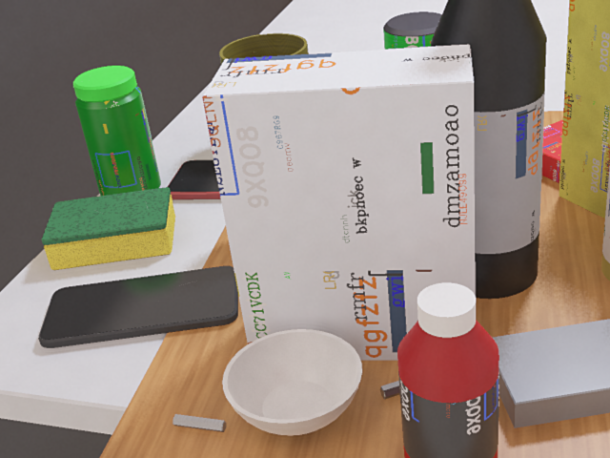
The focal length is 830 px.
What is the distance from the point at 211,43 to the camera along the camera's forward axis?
164.0 cm

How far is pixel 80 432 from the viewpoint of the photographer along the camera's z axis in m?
1.27

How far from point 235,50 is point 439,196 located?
436 millimetres

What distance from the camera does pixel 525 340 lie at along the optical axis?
0.54m

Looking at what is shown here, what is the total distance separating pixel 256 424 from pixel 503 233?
223mm

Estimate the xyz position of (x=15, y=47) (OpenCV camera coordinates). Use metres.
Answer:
(-0.372, -0.233, 1.075)

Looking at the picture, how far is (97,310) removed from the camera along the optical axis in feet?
2.13

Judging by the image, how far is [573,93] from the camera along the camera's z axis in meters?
0.68

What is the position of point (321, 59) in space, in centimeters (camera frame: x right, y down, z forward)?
(1.0, -10.5, 51.8)

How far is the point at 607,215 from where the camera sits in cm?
60.6

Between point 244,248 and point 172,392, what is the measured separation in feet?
0.38

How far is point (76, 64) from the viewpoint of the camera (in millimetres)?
1207

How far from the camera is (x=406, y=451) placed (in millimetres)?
479

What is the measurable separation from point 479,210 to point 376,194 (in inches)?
4.35

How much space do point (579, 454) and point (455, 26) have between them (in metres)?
0.27

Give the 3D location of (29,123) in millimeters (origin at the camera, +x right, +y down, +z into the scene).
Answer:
(-366, -140, 1110)

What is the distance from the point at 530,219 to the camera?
0.59 metres

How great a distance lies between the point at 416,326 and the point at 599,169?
1.032 ft
